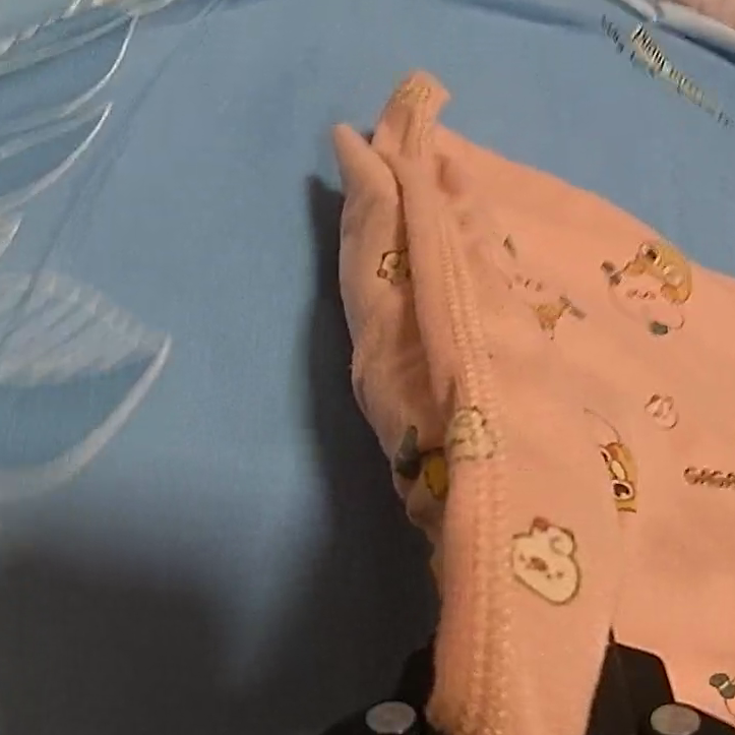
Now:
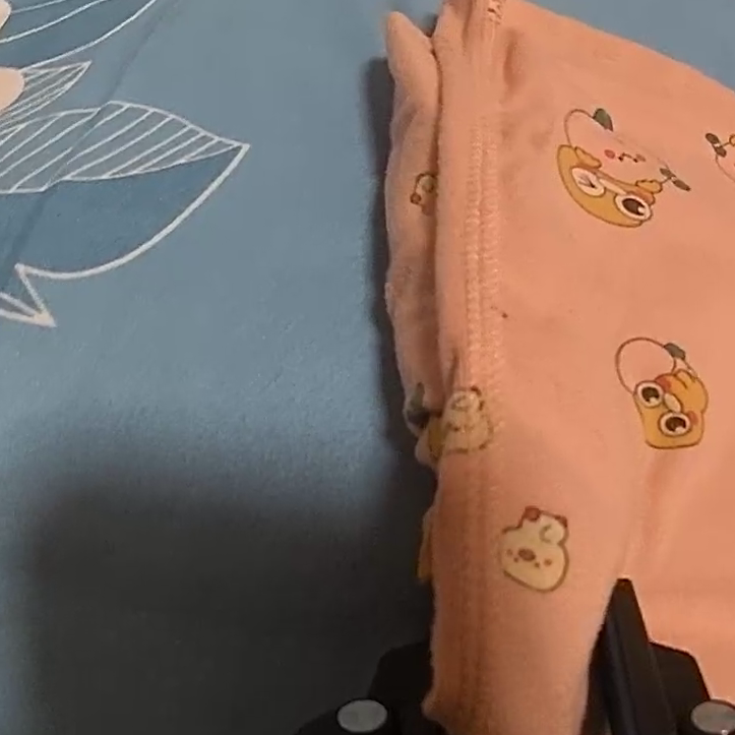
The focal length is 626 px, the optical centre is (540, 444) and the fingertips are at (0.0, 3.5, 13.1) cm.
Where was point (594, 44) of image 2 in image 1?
[507, 175]
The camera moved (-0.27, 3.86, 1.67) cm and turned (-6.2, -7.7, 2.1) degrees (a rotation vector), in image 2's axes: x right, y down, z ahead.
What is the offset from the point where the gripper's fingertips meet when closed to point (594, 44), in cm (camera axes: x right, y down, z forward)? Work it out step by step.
Match in image 1: (507, 175)
Lens distortion: too large to triangulate
Depth ≈ 19.7 cm
Right of the camera ≈ 2.0 cm
Down from the camera ≈ -14.8 cm
From the fingertips = (right, down, depth) − fingertips = (2.0, -14.8, 19.7) − (0.0, 3.5, 13.1) = (2.0, -18.3, 6.6) cm
Would the fingertips close on that exact spot? no
